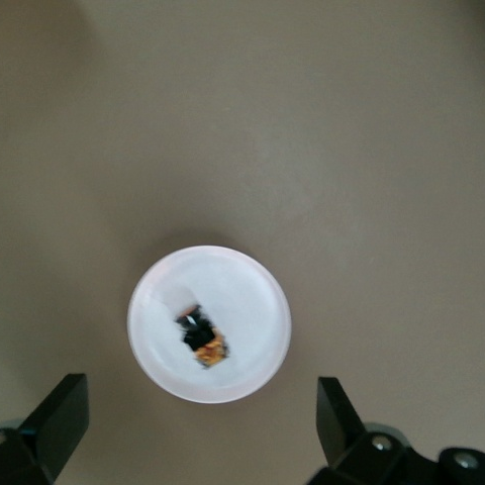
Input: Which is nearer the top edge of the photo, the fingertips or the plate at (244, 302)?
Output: the plate at (244, 302)
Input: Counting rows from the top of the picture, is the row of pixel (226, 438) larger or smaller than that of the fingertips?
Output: larger
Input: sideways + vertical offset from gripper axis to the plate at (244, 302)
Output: right 0.027 m, down 0.040 m
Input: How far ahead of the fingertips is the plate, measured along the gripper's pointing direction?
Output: 0.282 m
